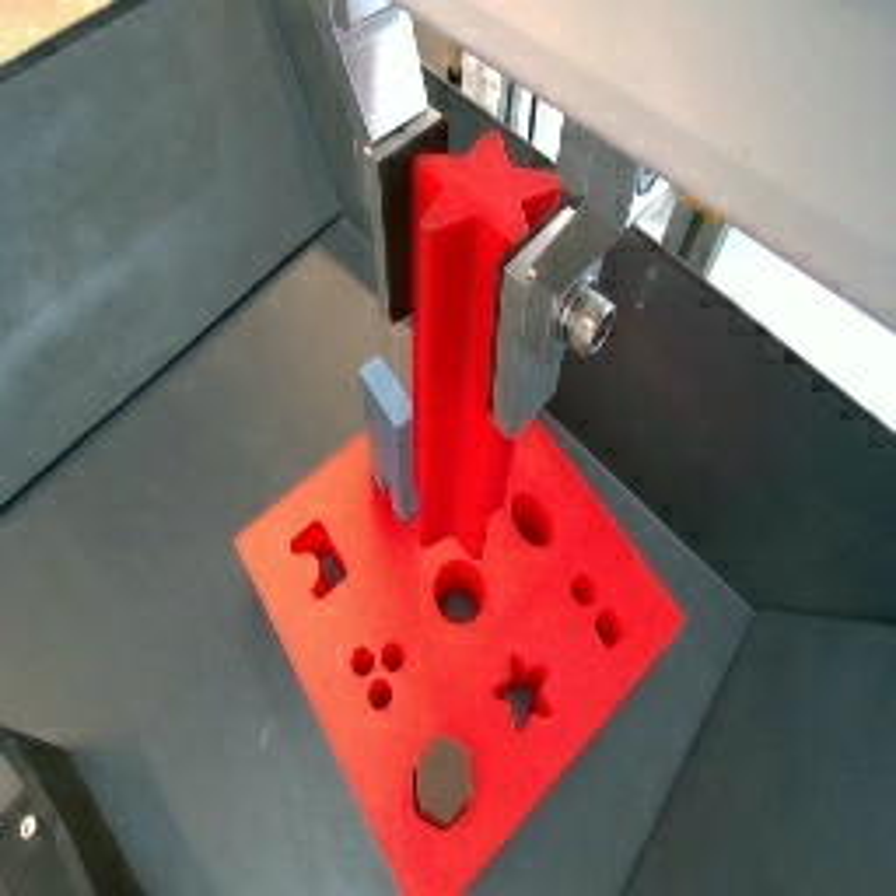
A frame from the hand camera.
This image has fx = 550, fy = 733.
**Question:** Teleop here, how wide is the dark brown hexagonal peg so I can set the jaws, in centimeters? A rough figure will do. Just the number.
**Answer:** 3

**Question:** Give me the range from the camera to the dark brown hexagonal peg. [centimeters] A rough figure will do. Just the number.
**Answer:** 29

